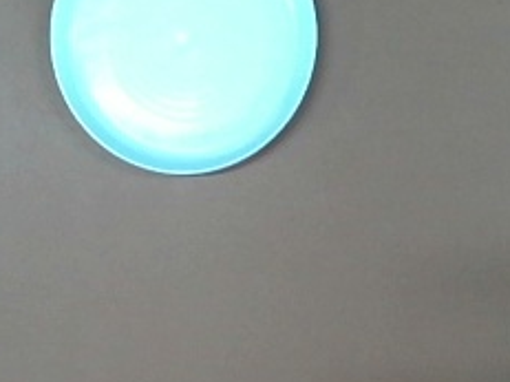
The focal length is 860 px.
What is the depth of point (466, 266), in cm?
62.2
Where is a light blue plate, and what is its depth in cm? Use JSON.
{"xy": [184, 25], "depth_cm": 59.9}
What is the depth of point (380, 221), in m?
0.620
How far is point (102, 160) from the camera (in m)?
0.623
